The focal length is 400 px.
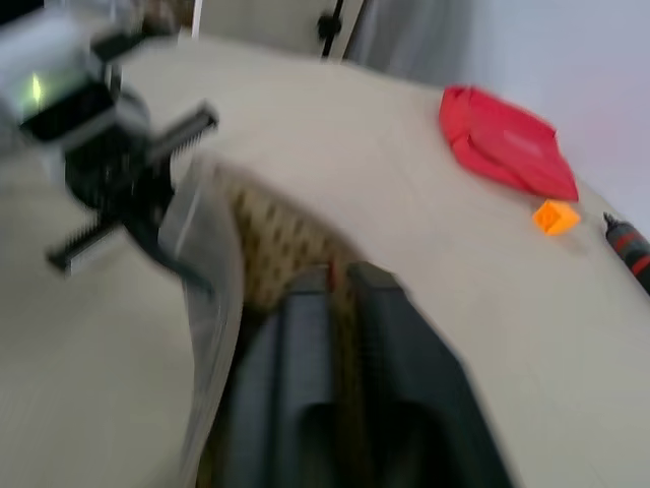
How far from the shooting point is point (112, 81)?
205 mm

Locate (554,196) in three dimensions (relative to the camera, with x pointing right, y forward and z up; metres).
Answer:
(0.341, 0.582, 0.068)

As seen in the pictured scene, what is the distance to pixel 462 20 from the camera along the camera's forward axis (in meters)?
0.937

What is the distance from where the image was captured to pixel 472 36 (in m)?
0.912

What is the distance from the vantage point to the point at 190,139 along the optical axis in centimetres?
22.3

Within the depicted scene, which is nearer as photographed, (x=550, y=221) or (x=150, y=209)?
(x=150, y=209)

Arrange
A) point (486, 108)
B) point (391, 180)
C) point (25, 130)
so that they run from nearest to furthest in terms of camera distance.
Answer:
point (25, 130), point (391, 180), point (486, 108)

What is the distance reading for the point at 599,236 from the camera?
552 mm

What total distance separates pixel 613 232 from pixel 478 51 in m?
0.545

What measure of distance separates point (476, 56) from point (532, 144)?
0.366m

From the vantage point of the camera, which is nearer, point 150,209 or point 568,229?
point 150,209

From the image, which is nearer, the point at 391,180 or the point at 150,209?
the point at 150,209

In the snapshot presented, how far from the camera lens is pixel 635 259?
50.6 cm

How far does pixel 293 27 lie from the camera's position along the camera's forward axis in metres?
0.918

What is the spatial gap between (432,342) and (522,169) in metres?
0.572

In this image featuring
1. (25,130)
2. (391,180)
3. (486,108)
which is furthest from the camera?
(486,108)

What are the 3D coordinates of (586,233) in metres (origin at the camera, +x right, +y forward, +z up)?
(0.365, 0.546, 0.014)

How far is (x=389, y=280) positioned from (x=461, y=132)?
1.831 ft

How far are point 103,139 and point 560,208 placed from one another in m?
0.517

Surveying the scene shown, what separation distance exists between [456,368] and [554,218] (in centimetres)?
52.5

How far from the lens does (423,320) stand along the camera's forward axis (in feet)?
0.235

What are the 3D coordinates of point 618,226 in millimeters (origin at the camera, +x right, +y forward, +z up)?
(412, 550, 24)

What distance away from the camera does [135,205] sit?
0.701ft
